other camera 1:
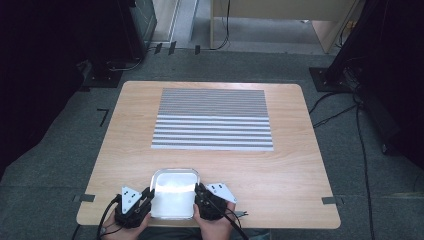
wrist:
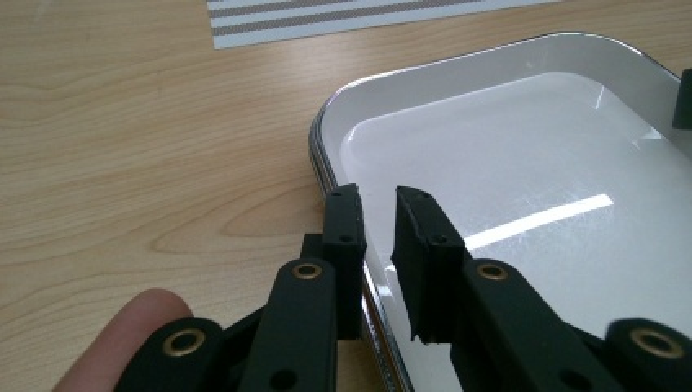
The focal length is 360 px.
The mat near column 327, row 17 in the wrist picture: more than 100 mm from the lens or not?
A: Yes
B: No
A

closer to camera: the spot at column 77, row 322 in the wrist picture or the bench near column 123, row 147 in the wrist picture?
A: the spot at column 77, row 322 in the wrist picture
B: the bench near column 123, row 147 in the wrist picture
A

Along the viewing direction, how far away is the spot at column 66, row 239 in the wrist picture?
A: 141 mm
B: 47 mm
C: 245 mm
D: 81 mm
A

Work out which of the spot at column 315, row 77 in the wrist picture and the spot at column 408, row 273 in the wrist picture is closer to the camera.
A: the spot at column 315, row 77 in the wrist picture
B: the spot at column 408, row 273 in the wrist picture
B

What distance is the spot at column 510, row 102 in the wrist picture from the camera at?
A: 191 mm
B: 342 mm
A

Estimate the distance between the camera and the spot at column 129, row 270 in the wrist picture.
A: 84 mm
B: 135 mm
B

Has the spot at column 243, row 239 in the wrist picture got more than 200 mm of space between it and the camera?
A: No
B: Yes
A

